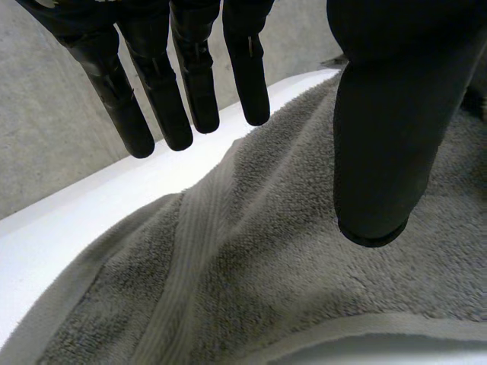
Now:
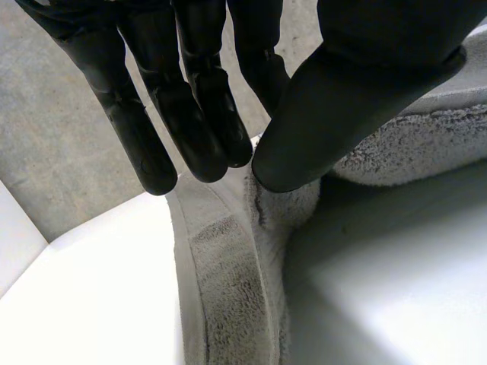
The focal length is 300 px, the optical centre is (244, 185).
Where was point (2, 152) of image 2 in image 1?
out of view
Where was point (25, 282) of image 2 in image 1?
out of view
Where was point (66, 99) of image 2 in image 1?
out of view
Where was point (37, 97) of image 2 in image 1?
out of view
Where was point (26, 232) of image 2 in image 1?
out of view
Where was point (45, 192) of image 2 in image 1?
out of view
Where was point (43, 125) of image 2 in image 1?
out of view
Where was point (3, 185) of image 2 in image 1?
out of view
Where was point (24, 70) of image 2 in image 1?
out of view
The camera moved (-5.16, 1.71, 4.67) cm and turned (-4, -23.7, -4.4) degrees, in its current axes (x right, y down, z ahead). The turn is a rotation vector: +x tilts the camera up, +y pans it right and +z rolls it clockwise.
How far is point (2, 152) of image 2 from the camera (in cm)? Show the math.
Match in image 1: out of view, so can't triangulate
Depth by eye ≈ 59.5 cm
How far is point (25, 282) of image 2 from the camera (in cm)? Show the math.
Match in image 1: out of view, so can't triangulate
Depth by eye ≈ 45.8 cm
